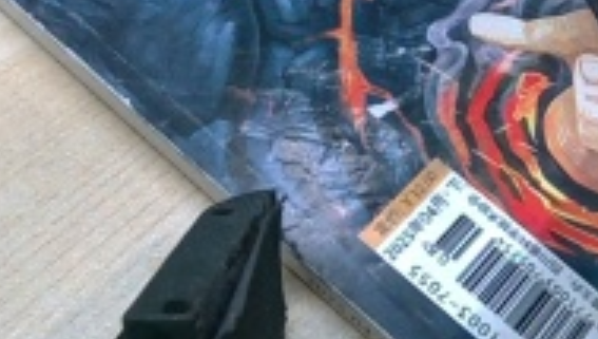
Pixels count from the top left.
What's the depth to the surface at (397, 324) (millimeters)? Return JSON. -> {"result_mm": 91}
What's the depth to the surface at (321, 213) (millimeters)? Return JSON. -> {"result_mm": 99}
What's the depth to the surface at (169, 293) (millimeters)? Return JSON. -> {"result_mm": 72}
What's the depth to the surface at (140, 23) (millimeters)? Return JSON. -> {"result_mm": 121}
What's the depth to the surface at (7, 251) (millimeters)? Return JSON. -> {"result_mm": 115}
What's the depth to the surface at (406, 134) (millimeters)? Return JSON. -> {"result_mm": 108}
